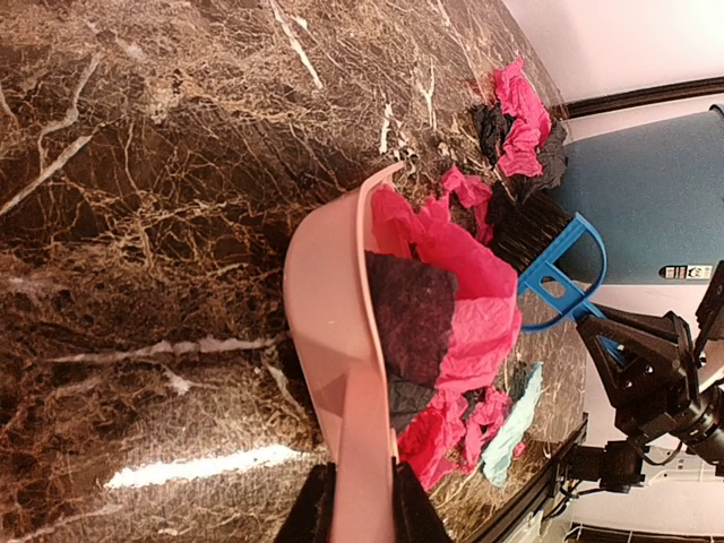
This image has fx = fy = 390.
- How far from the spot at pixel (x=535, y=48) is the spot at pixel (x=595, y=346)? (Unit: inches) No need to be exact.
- 25 in
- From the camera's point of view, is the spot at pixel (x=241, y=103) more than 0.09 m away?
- yep
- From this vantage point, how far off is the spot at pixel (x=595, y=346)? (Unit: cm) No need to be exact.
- 24 cm
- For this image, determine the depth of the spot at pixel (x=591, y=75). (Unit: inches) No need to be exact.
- 26 in
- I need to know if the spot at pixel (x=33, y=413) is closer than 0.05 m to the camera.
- nope
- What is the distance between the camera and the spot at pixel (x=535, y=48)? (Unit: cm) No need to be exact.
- 61 cm
